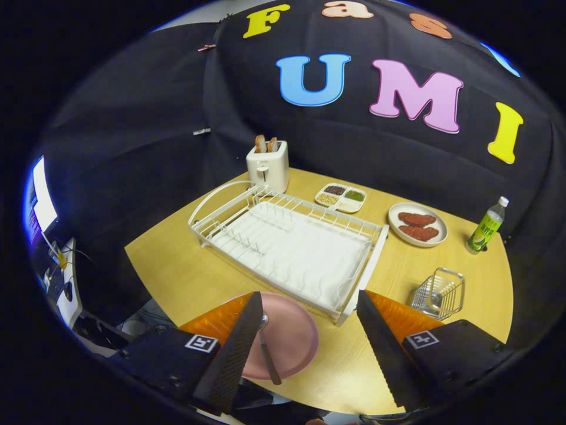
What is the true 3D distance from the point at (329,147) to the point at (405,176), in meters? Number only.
0.342

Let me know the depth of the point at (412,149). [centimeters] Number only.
56.7

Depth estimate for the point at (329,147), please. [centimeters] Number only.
75.7

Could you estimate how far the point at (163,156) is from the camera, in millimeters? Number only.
822

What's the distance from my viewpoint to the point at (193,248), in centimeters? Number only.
47.8

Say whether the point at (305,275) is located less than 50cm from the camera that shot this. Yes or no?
yes

